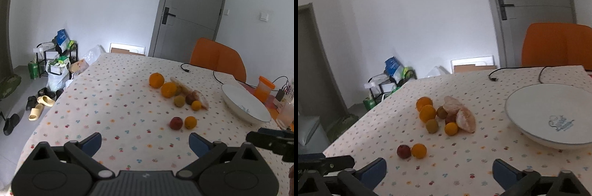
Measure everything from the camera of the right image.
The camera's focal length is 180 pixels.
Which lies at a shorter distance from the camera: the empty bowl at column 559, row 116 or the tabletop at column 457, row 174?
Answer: The tabletop.
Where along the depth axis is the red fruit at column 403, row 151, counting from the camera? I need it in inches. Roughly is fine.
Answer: About 12 inches.
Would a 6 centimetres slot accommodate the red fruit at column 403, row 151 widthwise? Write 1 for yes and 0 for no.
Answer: 1
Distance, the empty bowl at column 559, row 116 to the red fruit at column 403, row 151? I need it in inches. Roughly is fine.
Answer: About 12 inches.
